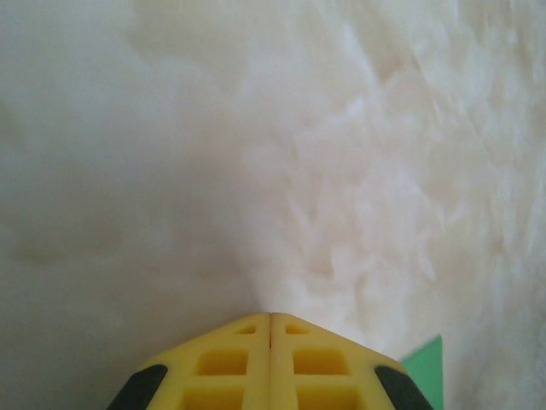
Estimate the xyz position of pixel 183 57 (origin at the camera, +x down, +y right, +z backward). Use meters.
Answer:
(-0.036, -0.020, -0.081)

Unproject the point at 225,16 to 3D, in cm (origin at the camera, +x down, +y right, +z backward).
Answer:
(-5.0, -1.1, -8.8)

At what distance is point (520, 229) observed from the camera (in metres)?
0.23

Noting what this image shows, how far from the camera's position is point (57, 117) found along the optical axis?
0.07 m

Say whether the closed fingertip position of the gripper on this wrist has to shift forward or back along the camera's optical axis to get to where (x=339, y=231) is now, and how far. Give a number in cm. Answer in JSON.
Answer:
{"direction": "forward", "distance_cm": 2.2}

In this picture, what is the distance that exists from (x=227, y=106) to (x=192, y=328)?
0.06m

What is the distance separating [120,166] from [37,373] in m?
0.04

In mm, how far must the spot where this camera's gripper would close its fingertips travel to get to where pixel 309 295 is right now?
19

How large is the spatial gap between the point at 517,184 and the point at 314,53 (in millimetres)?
190

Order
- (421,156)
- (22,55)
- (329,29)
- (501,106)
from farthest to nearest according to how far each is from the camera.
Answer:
1. (501,106)
2. (421,156)
3. (329,29)
4. (22,55)

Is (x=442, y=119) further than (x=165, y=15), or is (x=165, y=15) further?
(x=442, y=119)

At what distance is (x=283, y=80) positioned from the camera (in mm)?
99

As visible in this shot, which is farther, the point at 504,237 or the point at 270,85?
the point at 504,237

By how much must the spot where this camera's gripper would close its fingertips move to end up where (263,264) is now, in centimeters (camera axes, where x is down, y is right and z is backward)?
(-1.8, -0.2, -0.2)

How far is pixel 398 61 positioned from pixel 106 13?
0.361ft

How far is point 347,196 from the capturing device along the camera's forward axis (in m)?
0.12

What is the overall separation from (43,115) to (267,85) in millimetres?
56

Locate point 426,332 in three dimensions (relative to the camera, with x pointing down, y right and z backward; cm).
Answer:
(5.7, 7.3, -15.2)

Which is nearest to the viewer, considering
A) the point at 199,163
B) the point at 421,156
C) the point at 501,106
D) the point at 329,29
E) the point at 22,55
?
the point at 22,55

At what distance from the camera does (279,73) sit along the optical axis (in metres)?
0.10

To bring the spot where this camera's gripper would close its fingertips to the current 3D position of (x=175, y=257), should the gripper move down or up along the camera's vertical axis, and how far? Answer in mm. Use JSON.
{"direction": "up", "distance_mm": 22}

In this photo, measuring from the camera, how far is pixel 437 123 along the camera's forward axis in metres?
0.15

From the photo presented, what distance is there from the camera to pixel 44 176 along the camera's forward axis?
6.5cm

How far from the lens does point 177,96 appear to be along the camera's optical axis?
0.08m

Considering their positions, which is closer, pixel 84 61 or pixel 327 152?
pixel 84 61

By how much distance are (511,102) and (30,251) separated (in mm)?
259

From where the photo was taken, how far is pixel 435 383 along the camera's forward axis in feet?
0.52
